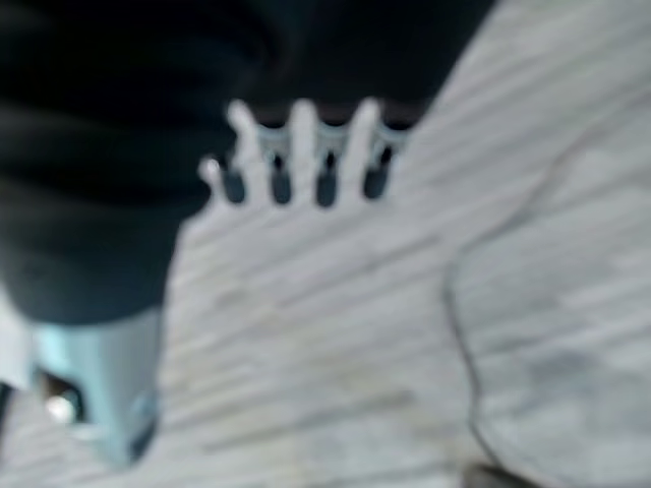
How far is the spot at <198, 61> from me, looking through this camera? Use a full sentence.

In this image, the depth of the spot at <198, 61> is roughly 0.069 m.

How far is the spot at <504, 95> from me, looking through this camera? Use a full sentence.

In this image, the depth of the spot at <504, 95> is roughly 0.697 m.

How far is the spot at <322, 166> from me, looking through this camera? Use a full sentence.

In this image, the depth of the spot at <322, 166> is roughly 0.151 m.

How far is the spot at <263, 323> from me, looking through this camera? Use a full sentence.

In this image, the depth of the spot at <263, 323> is roughly 0.836 m.

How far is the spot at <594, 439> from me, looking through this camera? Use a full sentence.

In this image, the depth of the spot at <594, 439> is roughly 0.486 m.

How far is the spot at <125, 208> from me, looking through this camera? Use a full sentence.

In this image, the depth of the spot at <125, 208> is roughly 0.080 m.

